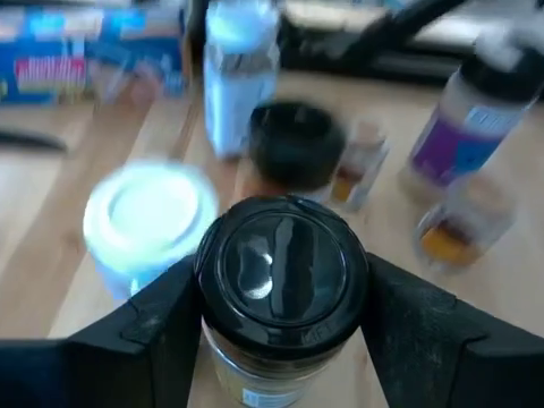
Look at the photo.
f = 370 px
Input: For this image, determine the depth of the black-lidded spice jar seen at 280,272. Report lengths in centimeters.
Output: 9.2
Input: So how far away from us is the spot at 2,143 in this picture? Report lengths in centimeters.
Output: 27.6
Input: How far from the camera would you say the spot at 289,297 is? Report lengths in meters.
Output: 0.089
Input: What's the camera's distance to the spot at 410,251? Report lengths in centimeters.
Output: 25.9
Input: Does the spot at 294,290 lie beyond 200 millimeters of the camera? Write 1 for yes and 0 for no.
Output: 0
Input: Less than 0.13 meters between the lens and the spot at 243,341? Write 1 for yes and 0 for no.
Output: 1
